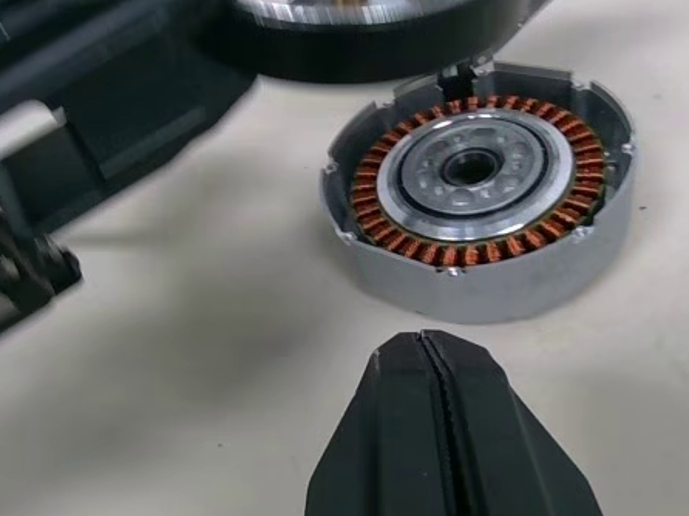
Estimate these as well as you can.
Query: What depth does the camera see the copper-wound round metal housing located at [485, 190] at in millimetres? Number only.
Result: 180
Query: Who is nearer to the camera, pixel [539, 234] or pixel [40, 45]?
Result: pixel [40, 45]
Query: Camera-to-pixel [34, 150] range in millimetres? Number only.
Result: 118
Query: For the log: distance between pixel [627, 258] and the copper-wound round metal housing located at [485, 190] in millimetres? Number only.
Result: 47
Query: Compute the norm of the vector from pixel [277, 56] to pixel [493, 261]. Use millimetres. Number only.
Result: 82
